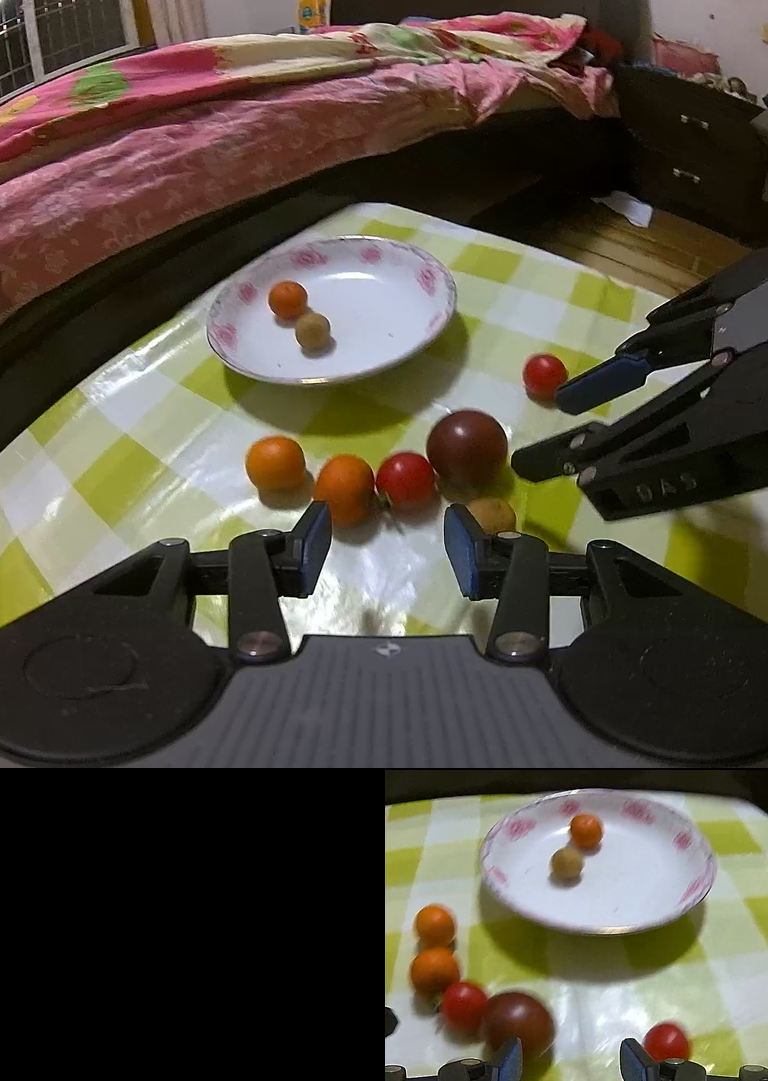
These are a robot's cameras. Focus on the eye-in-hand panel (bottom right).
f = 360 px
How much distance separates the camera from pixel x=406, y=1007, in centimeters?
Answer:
Approximately 22.0 centimeters.
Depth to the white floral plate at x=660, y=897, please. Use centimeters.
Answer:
Approximately 27.7 centimeters.
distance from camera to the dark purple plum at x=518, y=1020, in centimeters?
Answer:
Approximately 18.0 centimeters.
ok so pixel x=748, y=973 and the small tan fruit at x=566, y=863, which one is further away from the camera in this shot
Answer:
The small tan fruit at x=566, y=863.
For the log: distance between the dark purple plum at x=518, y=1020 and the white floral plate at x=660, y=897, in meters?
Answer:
Approximately 0.153 meters.
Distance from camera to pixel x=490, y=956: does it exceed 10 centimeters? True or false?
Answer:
True.
